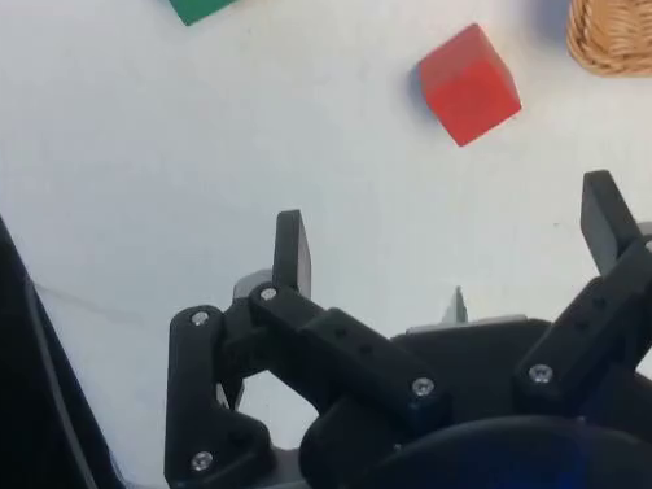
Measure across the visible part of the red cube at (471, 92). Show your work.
Physical size ≈ 6.6 cm
Edge pixels: (441, 47), (494, 125)
Size in pixels = sqrt((494 - 441)^2 + (125 - 47)^2) = 94 px
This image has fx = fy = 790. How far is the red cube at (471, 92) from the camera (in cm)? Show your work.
Distance = focal length * physical size / size in pixels = 790 * 6.6 / 94 = 55.5 cm
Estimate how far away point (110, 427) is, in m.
0.852
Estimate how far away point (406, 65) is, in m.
0.561
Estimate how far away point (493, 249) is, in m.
0.677
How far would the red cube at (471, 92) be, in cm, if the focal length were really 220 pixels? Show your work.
Distance = focal length * physical size / size in pixels = 220 * 6.6 / 94 = 15.4 cm
